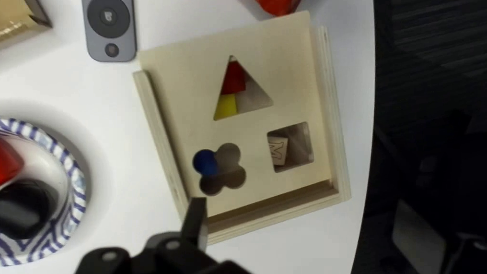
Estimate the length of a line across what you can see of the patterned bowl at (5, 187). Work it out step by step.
Physical size ≈ 14.7 cm
Opposite edges: (5, 118), (5, 265)
Size in pixels = 265 - 118 = 147 px
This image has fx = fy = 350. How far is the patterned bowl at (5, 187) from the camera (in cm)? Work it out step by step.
Depth = focal length × physical size / size in pixels = 350 × 14.7 / 147 = 35.0 cm
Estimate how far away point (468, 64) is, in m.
1.264
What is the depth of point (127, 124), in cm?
37.3
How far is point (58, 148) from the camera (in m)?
0.332
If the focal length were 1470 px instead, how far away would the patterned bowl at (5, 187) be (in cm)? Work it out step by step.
Depth = focal length × physical size / size in pixels = 1470 × 14.7 / 147 = 147.0 cm
